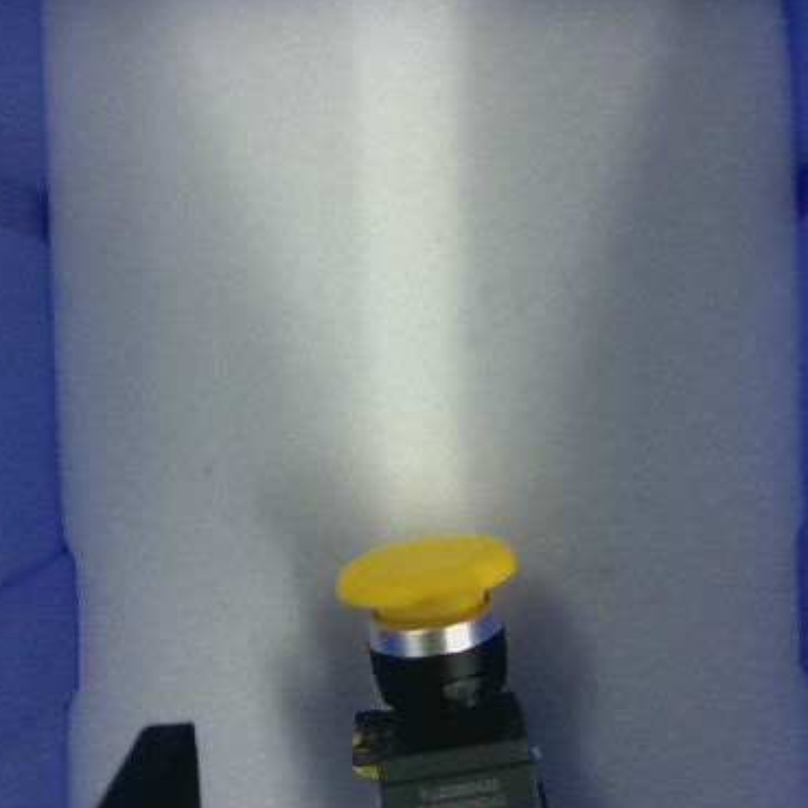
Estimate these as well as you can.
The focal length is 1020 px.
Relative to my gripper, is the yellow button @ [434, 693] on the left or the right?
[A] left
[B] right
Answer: A
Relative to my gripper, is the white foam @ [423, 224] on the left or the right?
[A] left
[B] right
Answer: A
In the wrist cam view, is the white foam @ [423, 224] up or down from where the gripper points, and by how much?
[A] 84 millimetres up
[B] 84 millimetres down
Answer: A
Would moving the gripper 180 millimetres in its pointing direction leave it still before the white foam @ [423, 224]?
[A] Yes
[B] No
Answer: B
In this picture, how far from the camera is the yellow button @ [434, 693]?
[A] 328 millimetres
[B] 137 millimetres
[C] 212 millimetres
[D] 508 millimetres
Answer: C
